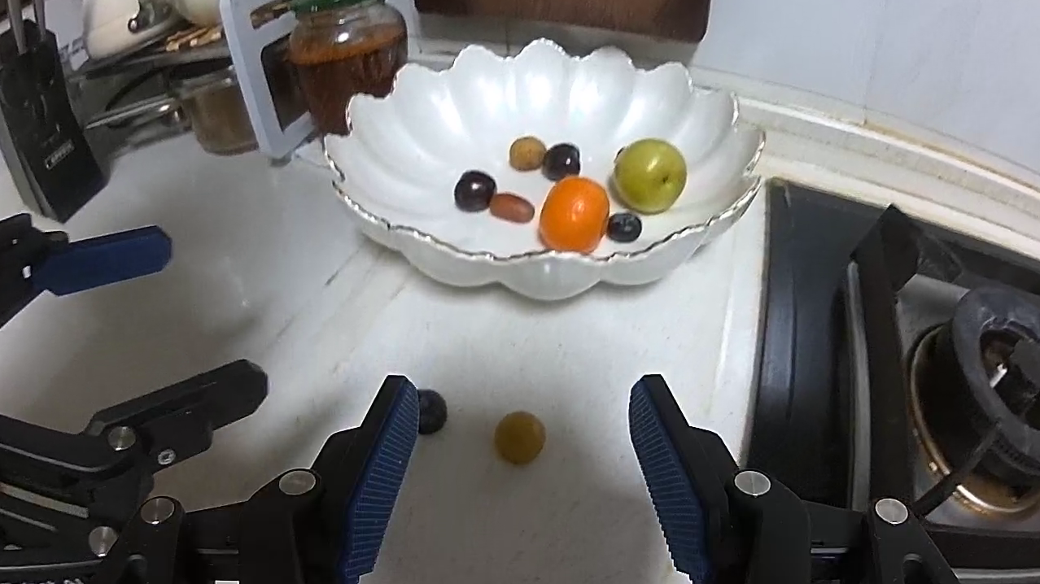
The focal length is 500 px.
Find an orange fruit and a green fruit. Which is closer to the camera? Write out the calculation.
Orange fruit: at (577, 207), depth: about 27.5 cm
Green fruit: at (648, 170), depth: about 30.4 cm
Comparison: 27.5 < 30.4
Closer: orange fruit
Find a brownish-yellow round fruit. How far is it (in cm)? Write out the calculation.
Pixel: (517, 438)
Opposite edges: (497, 426), (542, 448)
Apparent size = sqrt((542 - 497)^2 + (448 - 426)^2) = 50 px
Actual size: about 2.1 cm
Distance from the camera = focal length * actual size / apparent size = 500 * 2.1 / 50 = 21.0 cm
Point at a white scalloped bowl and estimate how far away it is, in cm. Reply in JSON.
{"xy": [404, 151], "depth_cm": 37.2}
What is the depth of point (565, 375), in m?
0.246
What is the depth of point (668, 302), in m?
0.281
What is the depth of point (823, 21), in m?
0.324
